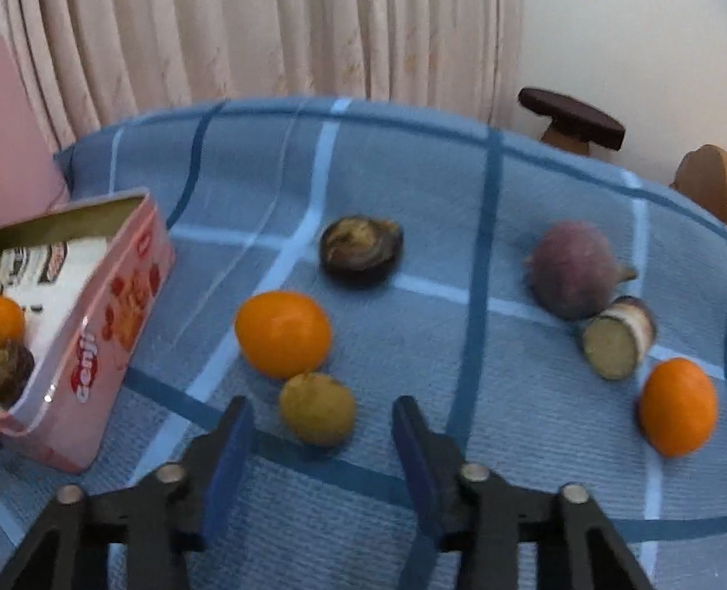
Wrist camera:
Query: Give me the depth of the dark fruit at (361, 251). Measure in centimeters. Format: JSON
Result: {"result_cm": 17.0}
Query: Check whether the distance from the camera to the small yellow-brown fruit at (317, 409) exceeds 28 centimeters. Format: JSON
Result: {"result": false}
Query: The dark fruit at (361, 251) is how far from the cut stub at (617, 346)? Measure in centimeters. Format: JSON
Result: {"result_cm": 13.3}
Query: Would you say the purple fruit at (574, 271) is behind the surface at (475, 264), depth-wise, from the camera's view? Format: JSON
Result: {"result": false}
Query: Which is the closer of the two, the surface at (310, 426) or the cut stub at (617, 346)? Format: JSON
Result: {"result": "surface at (310, 426)"}
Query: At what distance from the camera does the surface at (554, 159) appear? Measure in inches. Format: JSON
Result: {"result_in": 7.6}
